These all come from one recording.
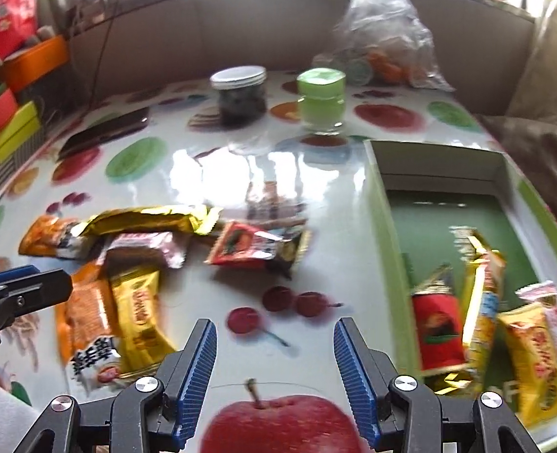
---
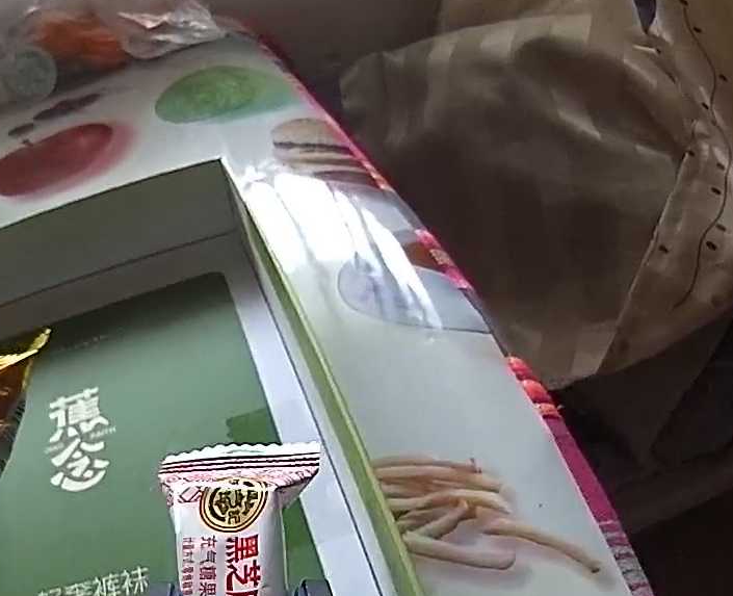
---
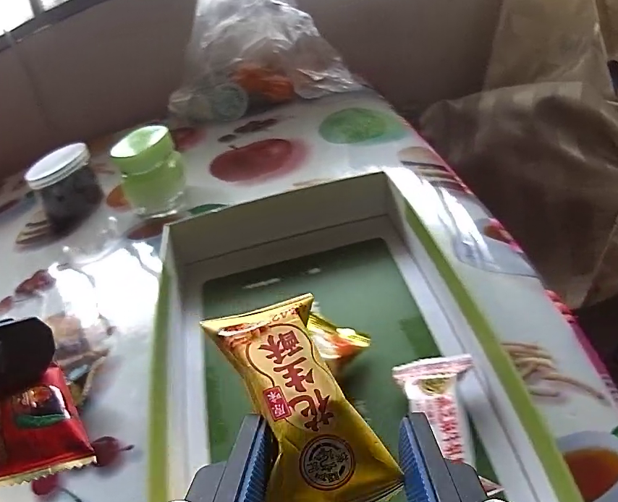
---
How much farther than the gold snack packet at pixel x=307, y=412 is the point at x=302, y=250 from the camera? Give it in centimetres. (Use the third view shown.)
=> 17.9
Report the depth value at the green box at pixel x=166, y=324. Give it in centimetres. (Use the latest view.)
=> 22.6
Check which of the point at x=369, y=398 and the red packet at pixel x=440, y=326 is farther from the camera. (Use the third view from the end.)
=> red packet at pixel x=440, y=326
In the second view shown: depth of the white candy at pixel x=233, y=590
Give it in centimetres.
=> 10.4
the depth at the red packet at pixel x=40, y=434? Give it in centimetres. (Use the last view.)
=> 10.3
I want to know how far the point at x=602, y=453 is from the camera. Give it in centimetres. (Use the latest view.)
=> 14.8
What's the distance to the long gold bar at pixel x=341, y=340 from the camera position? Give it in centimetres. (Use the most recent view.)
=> 20.7
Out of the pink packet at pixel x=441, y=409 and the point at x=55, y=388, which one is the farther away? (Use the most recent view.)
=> pink packet at pixel x=441, y=409
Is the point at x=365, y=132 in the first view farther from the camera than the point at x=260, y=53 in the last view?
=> No
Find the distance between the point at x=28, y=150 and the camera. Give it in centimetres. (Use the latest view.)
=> 60.5
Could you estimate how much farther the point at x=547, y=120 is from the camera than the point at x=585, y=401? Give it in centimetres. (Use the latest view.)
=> 33.0
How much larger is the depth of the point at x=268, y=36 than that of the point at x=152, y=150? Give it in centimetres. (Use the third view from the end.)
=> 18.4
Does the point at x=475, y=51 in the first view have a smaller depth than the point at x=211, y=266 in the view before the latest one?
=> No
